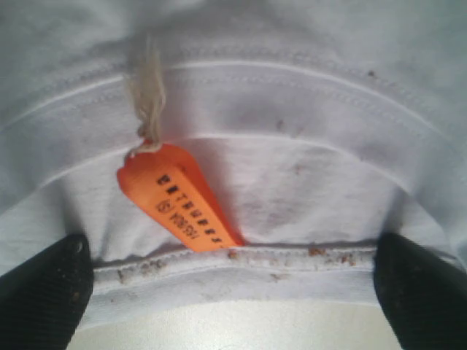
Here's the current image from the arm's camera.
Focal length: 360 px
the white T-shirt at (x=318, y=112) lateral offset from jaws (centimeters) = 2.0 to the right
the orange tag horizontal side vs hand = left
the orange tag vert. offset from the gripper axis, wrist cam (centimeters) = 3.8 up
